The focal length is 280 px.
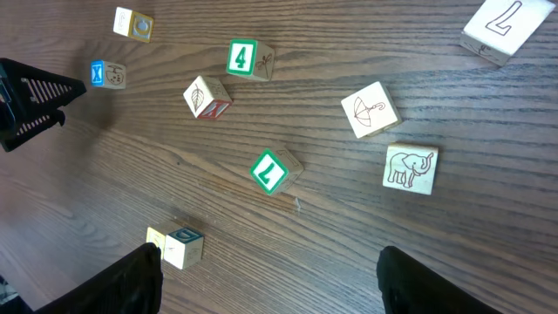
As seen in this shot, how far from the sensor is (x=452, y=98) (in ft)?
0.64

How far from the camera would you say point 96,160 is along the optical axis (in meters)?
0.43

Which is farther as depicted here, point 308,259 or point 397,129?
point 308,259

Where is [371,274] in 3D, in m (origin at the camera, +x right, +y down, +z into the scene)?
(0.078, 0.097, 0.230)

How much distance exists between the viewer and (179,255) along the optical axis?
0.30 metres

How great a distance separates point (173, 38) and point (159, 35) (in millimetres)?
25

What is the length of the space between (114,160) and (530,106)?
0.46 m

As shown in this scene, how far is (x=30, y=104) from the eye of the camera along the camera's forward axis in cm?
30.1

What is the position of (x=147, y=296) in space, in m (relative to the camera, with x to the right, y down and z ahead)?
(-0.037, 0.040, 0.081)

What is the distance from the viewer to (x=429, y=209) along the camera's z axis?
205 millimetres

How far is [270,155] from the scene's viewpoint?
0.773ft

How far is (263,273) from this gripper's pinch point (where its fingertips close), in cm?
20.7

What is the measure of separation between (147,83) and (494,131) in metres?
0.36

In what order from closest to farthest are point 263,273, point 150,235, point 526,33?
point 526,33 < point 263,273 < point 150,235

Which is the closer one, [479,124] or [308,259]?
[479,124]

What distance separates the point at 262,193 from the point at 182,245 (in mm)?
106

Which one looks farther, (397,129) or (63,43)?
(63,43)

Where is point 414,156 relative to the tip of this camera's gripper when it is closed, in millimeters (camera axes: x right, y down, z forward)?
(89, -34, 87)

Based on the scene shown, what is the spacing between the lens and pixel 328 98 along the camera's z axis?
0.24 metres

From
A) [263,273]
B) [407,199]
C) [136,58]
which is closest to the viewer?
[407,199]

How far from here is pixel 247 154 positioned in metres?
0.28

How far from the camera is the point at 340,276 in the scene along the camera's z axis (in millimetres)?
243

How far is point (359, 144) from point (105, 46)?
38.4 centimetres

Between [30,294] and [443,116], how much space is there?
2.686 ft

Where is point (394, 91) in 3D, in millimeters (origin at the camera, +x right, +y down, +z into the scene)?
(89, -49, 213)

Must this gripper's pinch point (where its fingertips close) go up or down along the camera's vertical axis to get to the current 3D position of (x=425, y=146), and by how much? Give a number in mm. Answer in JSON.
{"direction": "up", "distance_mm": 42}

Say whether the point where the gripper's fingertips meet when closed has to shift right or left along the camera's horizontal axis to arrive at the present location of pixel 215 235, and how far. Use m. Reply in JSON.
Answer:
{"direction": "left", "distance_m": 0.067}
